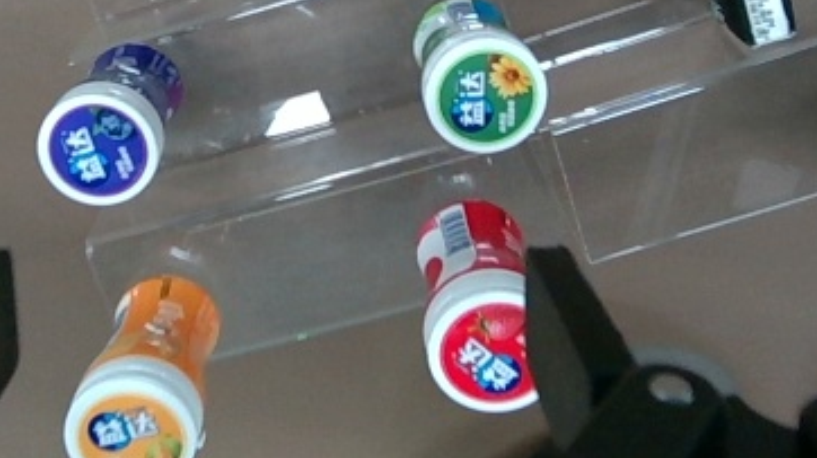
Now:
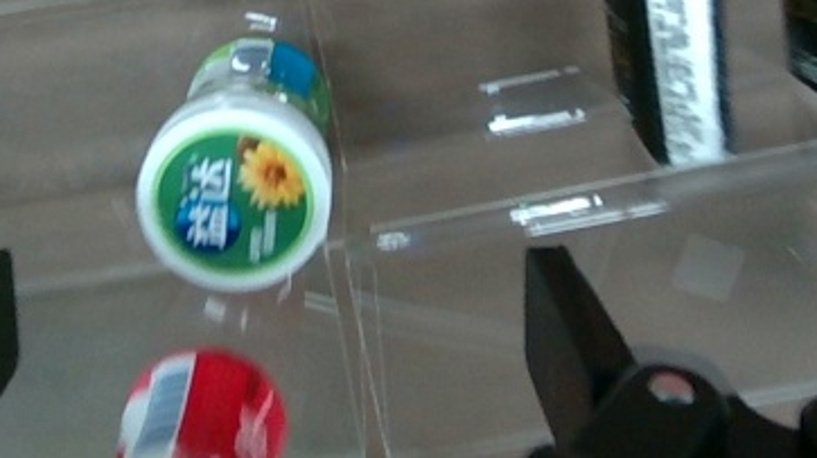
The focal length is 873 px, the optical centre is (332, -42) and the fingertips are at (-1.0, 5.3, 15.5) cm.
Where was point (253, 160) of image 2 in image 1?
[498, 68]
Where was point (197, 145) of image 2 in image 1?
[461, 64]
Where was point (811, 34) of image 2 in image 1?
out of view
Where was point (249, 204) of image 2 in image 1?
[497, 96]
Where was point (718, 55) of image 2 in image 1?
out of view
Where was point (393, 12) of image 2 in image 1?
out of view
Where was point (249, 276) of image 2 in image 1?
[500, 142]
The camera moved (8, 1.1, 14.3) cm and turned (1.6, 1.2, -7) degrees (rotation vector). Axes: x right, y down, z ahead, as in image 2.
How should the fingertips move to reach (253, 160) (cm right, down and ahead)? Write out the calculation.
Same point in image 1: (498, 68)
Lens distortion: small
With the camera's turn undone = (498, 68) rotated by (-1.6, -1.2, 7) degrees = (464, 111)
Disparity in x = 464 − 253 = 211 px
Pixels from centre = 464 − 332 = 132 px
Depth = (focal length × move right − pixels from centre × move ahead) ÷ disparity = (873 × 8 − 132 × 14.3) ÷ 211 = (6984 − 1887.6) ÷ 211 = 5096.4 ÷ 211 = 24.2 cm
Right of the camera = (x − centre x) × depth ÷ focal length = (253 − 332) × 24.2 ÷ 873 = -2.2 cm
Down from the camera = (y − centre y) × depth ÷ focal length = (160 − (-42)) × 24.2 ÷ 873 = 5.6 cm
Offset = (right, down, depth) − fingertips = (-2.2, 5.6, 24.2) − (-1.0, 5.3, 15.5) = (-1.2, 0.3, 8.7) cm
Between the fingers? no
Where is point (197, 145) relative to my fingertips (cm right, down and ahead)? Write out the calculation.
Same point in image 1: (461, 64)
Lens distortion: small
With the camera's turn undone = (461, 64) rotated by (-1.6, -1.2, 7) degrees = (428, 102)
Disparity in x = 428 − 197 = 231 px
Pixels from centre = 428 − 332 = 96 px
Depth = (focal length × move right − pixels from centre × move ahead) ÷ disparity = (873 × 8 − 96 × 14.3) ÷ 231 = (6984 − 1372.8) ÷ 231 = 5611.2 ÷ 231 = 24.3 cm
Right of the camera = (x − centre x) × depth ÷ focal length = (197 − 332) × 24.3 ÷ 873 = -3.8 cm
Down from the camera = (y − centre y) × depth ÷ focal length = (145 − (-42)) × 24.3 ÷ 873 = 5.2 cm
Offset = (right, down, depth) − fingertips = (-3.8, 5.2, 24.3) − (-1.0, 5.3, 15.5) = (-2.8, -0.1, 8.8) cm
Between the fingers? no
